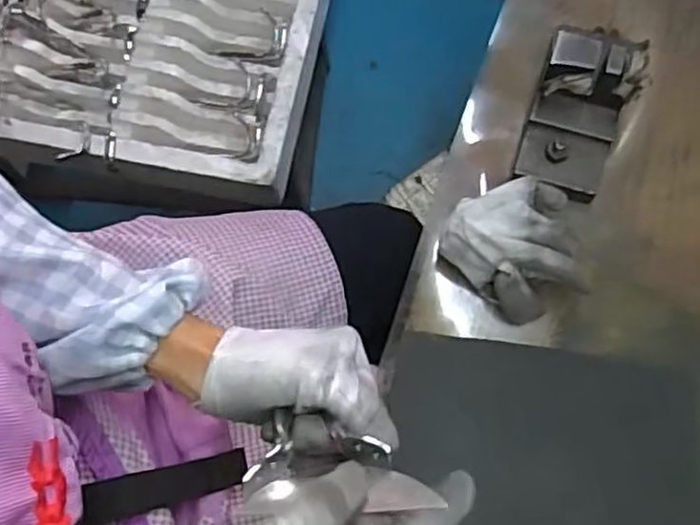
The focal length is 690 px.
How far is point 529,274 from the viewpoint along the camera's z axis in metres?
0.45

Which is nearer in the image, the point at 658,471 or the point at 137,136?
the point at 658,471

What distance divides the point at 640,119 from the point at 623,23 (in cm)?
8.7

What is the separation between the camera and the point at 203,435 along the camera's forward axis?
1.585 feet

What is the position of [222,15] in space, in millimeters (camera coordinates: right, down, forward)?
(-162, -313, 870)

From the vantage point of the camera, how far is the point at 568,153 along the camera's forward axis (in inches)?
19.85

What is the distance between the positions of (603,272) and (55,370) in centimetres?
37.2

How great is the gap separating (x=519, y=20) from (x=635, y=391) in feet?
1.00

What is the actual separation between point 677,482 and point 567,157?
23.9cm

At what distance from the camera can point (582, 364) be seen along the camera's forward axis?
0.49 meters

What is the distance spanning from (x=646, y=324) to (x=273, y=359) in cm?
28.9

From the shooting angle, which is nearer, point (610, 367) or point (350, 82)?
point (610, 367)

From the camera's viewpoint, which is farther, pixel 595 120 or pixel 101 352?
pixel 595 120

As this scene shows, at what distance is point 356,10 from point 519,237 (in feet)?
3.95

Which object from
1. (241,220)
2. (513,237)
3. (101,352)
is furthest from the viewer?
(241,220)

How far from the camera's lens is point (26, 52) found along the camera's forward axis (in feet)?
2.74

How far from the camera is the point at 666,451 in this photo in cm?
47.6

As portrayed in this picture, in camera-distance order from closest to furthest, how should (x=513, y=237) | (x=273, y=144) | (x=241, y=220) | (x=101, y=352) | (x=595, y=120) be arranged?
1. (x=101, y=352)
2. (x=513, y=237)
3. (x=595, y=120)
4. (x=241, y=220)
5. (x=273, y=144)

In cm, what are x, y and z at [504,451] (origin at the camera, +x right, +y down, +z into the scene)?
(10.8, 13.2, 47.9)

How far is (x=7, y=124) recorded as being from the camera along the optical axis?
2.553 ft

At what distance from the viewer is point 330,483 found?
1.037ft

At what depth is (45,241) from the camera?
36.9cm

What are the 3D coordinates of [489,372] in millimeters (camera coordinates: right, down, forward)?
(99, 78, 486)
